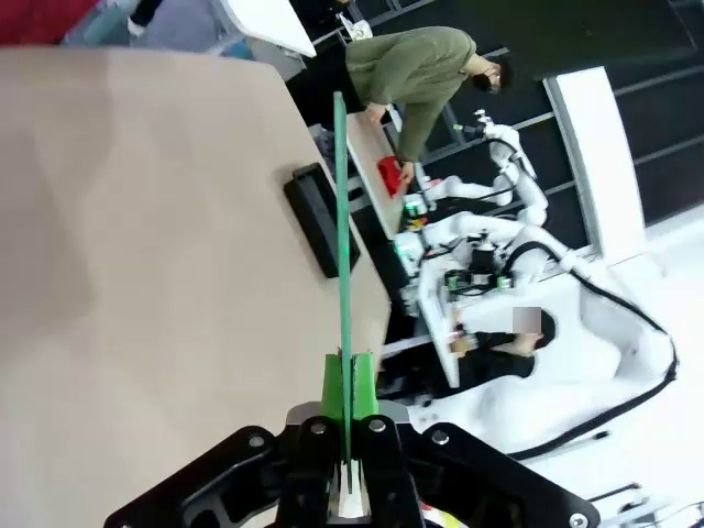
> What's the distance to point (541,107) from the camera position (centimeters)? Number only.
393.8
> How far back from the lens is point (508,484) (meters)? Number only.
0.079
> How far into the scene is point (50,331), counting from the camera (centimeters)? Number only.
19.3
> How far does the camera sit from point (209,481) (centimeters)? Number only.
8.3
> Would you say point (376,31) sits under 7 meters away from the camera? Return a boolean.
true
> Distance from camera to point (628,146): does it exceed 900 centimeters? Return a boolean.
false
